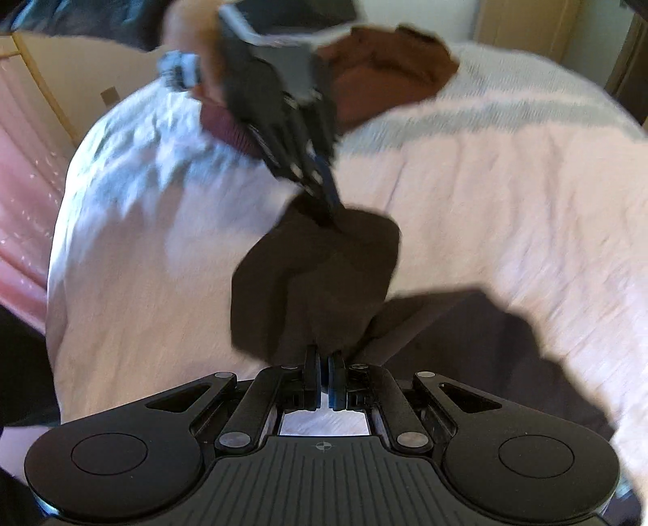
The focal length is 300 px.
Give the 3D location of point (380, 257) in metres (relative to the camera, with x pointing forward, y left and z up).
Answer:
(0.297, -0.051, 0.025)

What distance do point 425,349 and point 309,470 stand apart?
8.10 inches

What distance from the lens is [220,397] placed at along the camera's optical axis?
0.249ft

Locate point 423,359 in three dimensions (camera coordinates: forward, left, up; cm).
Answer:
(23.1, -7.6, -6.3)

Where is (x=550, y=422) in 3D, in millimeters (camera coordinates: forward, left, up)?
(53, -54, -34)

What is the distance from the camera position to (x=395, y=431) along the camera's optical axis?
0.060 meters

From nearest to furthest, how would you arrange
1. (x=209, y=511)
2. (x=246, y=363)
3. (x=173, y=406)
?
(x=209, y=511) < (x=173, y=406) < (x=246, y=363)

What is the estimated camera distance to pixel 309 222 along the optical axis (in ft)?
0.997

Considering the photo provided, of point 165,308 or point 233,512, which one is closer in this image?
point 233,512

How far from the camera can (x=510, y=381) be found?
0.217 meters

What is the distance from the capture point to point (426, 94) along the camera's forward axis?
40.1 cm

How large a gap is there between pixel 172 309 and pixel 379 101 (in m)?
0.393

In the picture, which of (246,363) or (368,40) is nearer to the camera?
(246,363)

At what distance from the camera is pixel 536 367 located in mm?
228

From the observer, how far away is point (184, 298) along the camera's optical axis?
0.280 meters

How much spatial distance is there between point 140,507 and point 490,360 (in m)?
0.262

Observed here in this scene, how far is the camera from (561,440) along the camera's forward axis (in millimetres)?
46

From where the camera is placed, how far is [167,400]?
0.225 ft

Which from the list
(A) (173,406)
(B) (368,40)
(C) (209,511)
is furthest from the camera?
(B) (368,40)

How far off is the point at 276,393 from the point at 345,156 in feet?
1.097

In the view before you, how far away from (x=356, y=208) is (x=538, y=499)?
0.307 metres

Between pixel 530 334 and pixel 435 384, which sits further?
pixel 530 334

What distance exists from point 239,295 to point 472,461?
0.257m
